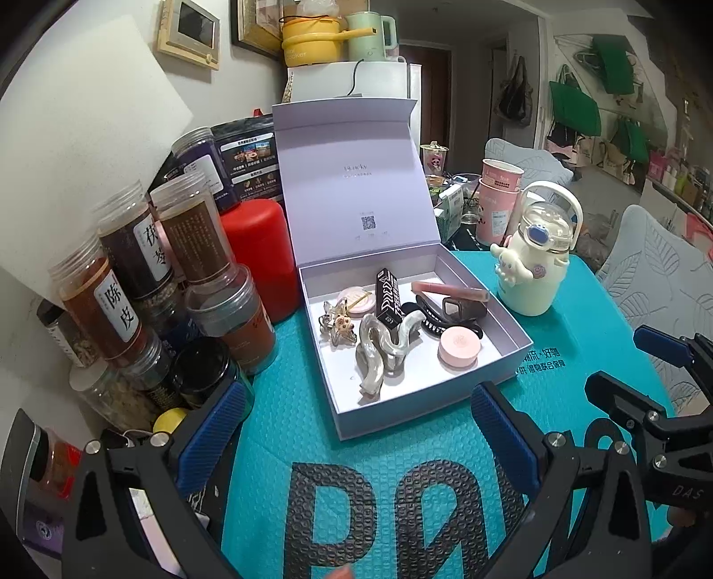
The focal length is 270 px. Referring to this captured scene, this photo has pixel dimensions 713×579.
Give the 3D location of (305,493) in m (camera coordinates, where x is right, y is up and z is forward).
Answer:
(-0.045, -0.174, 0.200)

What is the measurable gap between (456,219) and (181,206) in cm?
50.2

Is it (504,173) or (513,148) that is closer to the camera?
(504,173)

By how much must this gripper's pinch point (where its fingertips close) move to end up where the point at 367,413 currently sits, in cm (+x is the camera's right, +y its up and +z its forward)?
(1.1, -6.0, 8.8)

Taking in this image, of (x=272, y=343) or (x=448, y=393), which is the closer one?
(x=448, y=393)

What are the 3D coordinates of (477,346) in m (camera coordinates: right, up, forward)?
(0.142, -0.052, 0.294)

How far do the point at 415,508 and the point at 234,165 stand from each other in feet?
1.52

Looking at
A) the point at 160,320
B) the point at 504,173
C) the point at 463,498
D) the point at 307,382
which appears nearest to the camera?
the point at 463,498

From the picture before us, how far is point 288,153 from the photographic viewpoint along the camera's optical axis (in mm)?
352

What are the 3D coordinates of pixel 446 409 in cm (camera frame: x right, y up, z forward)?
(9.6, -11.4, 26.0)

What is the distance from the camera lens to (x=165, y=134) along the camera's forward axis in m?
0.24

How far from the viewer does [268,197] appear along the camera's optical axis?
0.38 m

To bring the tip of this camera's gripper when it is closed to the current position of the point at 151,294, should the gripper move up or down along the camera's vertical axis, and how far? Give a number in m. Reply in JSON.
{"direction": "up", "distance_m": 0.042}

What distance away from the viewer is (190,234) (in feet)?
0.69

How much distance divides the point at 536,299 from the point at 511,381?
12.8 centimetres

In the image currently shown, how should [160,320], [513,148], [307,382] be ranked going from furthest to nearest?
1. [513,148]
2. [307,382]
3. [160,320]

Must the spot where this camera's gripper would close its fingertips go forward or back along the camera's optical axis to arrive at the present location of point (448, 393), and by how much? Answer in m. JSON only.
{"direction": "forward", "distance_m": 0.113}

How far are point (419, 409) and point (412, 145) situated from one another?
1.283 ft

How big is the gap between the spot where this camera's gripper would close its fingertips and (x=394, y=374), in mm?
179

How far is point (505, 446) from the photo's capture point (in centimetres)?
7.4

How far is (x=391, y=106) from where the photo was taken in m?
0.34

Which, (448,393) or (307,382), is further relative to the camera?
(307,382)

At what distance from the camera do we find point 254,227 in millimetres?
282

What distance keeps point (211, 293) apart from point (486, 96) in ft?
11.17

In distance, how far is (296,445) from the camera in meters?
0.24

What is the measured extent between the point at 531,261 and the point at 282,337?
341mm

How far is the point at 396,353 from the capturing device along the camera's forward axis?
0.28 metres
